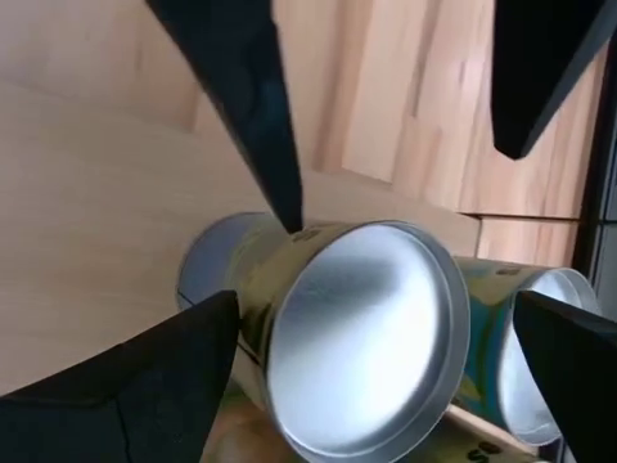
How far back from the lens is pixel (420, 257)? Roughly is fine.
Roughly 5 in.

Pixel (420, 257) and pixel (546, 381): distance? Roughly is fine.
Roughly 2 in.

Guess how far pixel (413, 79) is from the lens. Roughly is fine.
Roughly 11 in.

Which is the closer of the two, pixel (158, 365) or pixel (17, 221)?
Pixel (158, 365).

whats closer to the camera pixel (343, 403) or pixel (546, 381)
Pixel (546, 381).

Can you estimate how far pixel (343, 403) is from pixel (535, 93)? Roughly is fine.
Roughly 4 in.

